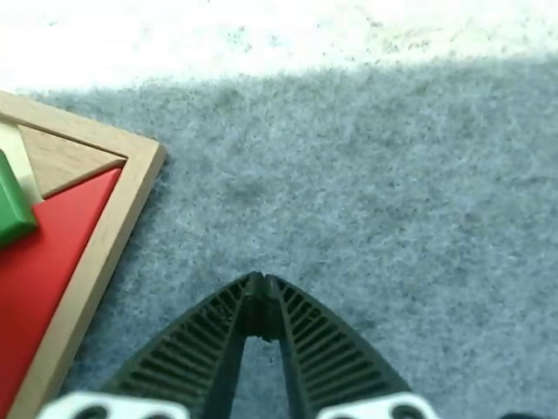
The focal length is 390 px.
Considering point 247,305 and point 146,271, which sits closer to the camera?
point 247,305

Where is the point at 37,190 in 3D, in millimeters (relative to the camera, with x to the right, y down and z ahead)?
(-97, -7, 152)

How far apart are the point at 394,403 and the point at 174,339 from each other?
5.2 cm

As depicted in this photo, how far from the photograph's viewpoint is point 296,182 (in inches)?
6.06

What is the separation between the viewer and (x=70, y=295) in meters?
0.138

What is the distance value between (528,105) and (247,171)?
0.378 feet

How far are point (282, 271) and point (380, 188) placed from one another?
0.162 feet

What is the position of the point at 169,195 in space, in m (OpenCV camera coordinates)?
(-0.047, -0.005, 0.155)

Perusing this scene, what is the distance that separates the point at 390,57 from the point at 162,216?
4.48 inches

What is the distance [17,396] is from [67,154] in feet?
0.282

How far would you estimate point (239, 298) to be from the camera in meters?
0.115

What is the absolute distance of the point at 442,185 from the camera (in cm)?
15.1

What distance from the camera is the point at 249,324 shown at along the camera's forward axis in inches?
4.54

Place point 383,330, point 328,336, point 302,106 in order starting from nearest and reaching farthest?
point 328,336, point 383,330, point 302,106

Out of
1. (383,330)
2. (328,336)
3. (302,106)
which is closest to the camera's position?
(328,336)

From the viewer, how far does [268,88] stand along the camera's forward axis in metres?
0.165

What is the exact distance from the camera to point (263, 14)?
0.173 metres

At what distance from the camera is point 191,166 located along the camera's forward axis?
158 millimetres

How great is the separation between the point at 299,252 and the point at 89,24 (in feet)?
0.457

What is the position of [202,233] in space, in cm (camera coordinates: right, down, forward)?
(-3.3, 0.9, 15.1)

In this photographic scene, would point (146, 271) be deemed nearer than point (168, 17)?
Yes

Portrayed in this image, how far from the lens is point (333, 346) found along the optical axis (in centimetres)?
9.5

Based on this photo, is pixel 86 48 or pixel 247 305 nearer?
pixel 247 305
